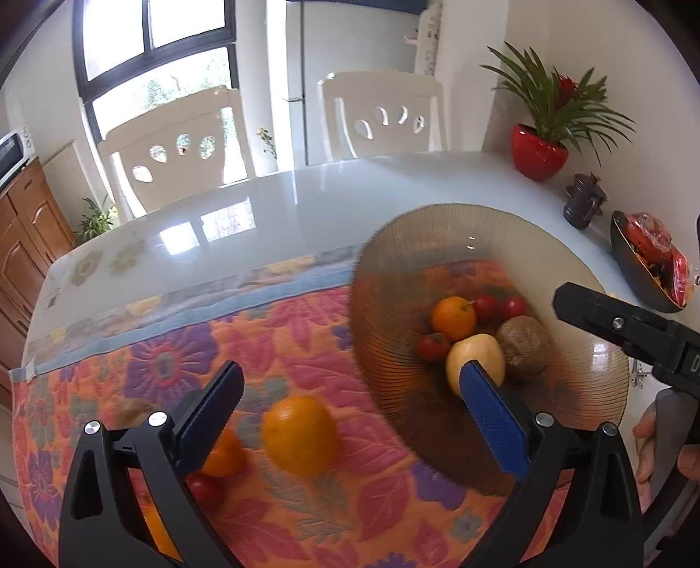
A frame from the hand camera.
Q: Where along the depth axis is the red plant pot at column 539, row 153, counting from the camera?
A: Approx. 18 inches
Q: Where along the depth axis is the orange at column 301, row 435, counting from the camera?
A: Approx. 6 inches
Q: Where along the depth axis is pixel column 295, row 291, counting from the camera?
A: Approx. 10 inches
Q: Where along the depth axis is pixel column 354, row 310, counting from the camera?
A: Approx. 7 inches
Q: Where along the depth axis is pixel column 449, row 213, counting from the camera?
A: Approx. 10 inches
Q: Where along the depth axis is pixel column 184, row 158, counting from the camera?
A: Approx. 19 inches
